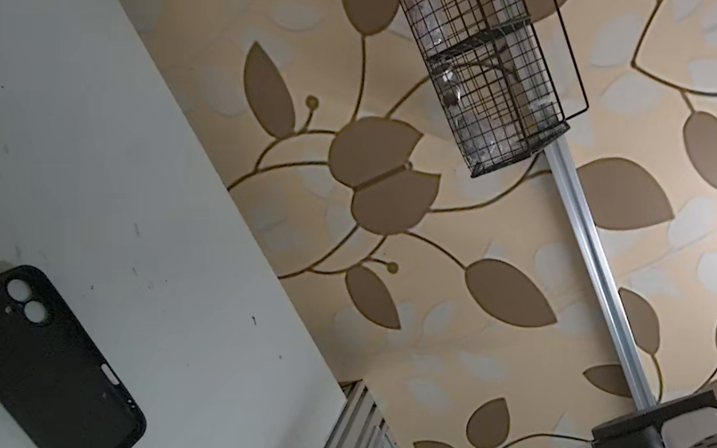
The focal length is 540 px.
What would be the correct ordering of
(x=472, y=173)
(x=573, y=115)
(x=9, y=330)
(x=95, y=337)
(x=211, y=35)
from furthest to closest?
(x=211, y=35) > (x=573, y=115) > (x=472, y=173) > (x=95, y=337) > (x=9, y=330)

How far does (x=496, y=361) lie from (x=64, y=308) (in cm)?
53.7

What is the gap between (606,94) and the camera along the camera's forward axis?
648mm

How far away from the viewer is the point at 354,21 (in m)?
0.734

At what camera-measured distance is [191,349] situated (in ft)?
1.950

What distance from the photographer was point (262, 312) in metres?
0.714

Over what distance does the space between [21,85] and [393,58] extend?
0.370m

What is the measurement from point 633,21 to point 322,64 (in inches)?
15.72

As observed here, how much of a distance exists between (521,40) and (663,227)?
30.4 cm

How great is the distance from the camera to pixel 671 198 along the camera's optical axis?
0.651 m

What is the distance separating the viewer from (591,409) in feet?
2.504

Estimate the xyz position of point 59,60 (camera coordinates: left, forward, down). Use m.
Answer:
(0.258, 0.618, -0.135)

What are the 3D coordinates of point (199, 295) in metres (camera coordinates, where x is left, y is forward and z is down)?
(0.157, 0.638, 0.076)

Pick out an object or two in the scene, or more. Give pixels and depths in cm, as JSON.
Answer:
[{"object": "phone case", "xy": [38, 374], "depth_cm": 46.0}]

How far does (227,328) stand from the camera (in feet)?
2.138

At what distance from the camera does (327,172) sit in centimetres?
79.4

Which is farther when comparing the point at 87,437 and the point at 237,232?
the point at 237,232

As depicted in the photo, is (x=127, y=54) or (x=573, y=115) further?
(x=127, y=54)
